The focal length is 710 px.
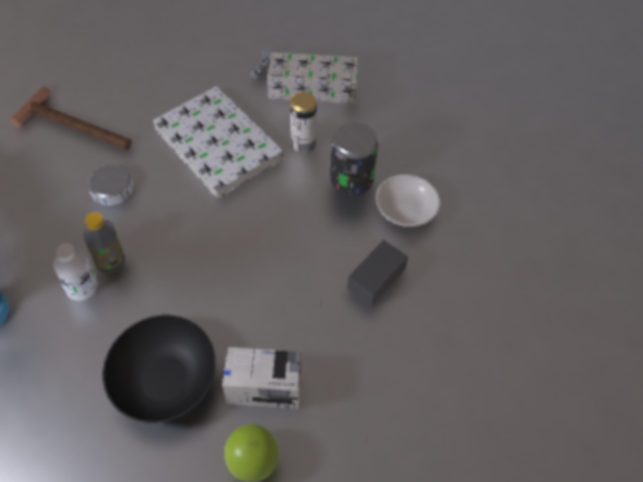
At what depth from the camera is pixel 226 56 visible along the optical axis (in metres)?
1.649

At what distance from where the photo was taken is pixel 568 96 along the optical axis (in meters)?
1.589

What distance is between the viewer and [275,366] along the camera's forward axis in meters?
1.147

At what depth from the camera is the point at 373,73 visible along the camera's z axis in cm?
162.2

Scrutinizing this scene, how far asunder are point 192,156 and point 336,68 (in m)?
0.371

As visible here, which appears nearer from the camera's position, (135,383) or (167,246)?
(135,383)

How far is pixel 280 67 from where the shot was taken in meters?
1.532

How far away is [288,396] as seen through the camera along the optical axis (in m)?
1.148

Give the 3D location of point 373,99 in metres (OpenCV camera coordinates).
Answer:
(0.116, -0.315, 1.576)

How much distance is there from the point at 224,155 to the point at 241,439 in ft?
1.947

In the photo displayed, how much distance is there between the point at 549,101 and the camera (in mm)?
1580

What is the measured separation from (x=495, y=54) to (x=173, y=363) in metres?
1.020

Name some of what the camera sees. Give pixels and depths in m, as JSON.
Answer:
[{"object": "can", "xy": [110, 184], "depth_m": 1.389}, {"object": "bowl", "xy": [407, 200], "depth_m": 1.420}]

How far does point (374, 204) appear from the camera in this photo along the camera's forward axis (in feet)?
4.649

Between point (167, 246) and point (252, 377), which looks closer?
point (252, 377)

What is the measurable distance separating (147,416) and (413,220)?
60.2 centimetres

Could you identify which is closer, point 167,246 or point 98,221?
point 98,221

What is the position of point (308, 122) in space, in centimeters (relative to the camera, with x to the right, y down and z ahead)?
(-2.6, -23.5, 140.8)
